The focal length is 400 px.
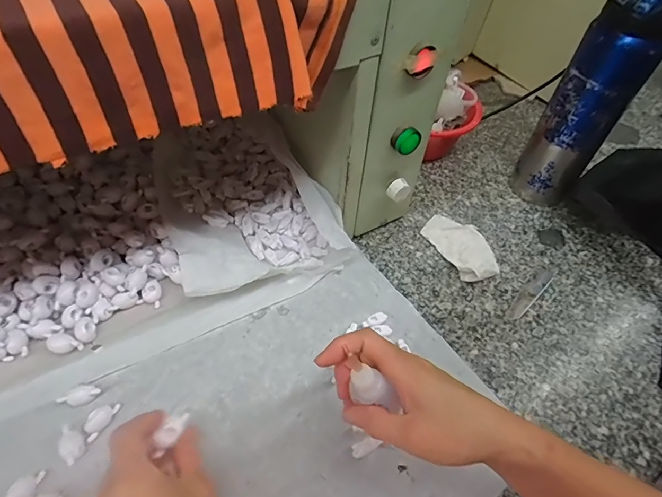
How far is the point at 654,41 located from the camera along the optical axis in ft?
1.315

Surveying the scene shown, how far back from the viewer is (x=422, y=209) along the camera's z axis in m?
0.550

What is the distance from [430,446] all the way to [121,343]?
30.7 cm

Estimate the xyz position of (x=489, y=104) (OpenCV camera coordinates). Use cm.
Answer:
(29.1, -26.5, 73.1)

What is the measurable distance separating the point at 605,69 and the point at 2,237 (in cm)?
65.7

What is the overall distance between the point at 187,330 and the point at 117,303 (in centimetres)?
7.3

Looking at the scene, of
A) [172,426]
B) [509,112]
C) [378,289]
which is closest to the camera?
[172,426]

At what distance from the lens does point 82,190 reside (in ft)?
1.532

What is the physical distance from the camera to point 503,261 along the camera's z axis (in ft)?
1.636

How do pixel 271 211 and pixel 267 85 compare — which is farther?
pixel 271 211

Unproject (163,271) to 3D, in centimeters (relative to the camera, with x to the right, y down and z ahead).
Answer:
(-17.6, 2.5, 41.9)

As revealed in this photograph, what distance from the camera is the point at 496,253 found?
0.505 metres

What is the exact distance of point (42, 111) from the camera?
22.1 cm

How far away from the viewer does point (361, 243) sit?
0.502m

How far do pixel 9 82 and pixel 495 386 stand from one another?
0.444 m

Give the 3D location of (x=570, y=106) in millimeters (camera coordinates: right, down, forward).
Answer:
(280, -166, 466)

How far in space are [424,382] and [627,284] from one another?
37.6 centimetres

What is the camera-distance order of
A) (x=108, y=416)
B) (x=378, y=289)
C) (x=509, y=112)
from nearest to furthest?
(x=108, y=416)
(x=378, y=289)
(x=509, y=112)

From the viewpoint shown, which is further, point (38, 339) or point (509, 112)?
point (509, 112)

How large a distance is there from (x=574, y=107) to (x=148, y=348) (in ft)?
1.767

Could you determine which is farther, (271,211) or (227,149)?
(227,149)

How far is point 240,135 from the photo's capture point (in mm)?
569

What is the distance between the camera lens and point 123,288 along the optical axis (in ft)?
1.317
